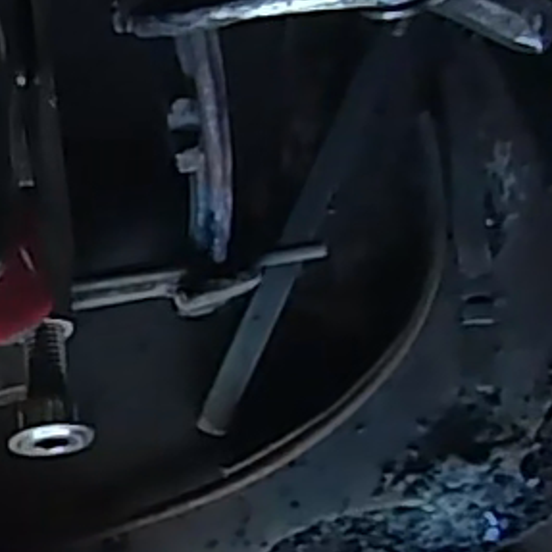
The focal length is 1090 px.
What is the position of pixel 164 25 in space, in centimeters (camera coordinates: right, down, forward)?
(-2.6, -5.9, 25.2)

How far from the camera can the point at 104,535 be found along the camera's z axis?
1.097 feet

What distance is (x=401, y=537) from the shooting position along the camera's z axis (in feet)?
1.220

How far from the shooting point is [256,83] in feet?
1.205

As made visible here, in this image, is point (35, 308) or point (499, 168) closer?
point (35, 308)

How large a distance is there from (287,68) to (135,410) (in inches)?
4.91

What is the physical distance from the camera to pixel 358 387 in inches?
13.58

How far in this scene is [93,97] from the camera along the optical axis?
362 mm

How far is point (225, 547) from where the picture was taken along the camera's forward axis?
1.126 ft

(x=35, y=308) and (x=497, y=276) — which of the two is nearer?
(x=35, y=308)

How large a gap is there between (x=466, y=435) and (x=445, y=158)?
0.090 meters

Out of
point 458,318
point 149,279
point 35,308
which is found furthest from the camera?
point 458,318

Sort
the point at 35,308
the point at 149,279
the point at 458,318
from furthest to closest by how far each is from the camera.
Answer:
the point at 458,318, the point at 149,279, the point at 35,308

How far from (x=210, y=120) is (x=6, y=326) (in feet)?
0.371

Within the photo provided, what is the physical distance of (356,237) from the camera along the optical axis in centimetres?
36.1

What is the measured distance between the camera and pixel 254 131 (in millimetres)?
368

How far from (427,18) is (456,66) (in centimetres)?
1.9

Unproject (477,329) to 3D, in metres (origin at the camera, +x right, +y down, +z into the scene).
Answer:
(0.065, 0.017, 0.362)

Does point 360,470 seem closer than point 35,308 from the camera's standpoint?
No

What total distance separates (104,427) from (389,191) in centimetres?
12.0

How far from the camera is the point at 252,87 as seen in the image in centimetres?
36.7

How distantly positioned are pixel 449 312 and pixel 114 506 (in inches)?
4.87

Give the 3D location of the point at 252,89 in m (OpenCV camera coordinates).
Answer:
(-0.008, -0.063, 0.367)
